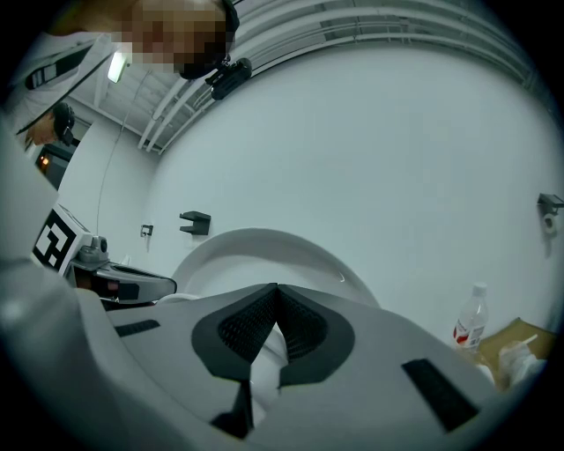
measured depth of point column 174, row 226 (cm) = 82
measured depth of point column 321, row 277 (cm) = 14
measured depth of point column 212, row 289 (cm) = 19
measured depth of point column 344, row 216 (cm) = 35
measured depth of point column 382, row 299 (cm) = 25
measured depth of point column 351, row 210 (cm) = 35
